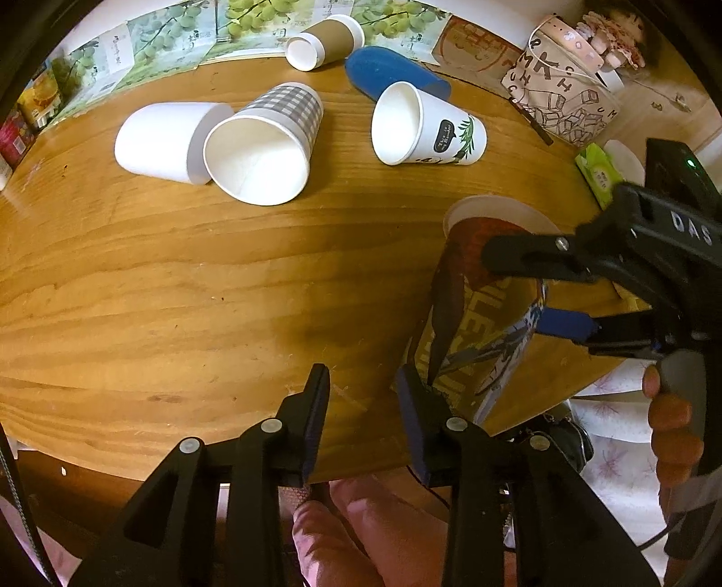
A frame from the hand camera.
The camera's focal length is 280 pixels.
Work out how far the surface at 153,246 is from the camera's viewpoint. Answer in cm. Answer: 15.2 cm
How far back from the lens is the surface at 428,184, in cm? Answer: 22.0 cm
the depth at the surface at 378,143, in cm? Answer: 21.0 cm
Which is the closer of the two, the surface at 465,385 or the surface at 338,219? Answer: The surface at 465,385
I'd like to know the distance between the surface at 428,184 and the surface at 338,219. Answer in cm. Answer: 9.2 cm
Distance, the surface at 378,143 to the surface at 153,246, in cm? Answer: 19.6 cm
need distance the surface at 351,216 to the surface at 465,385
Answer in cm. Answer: 13.6 cm
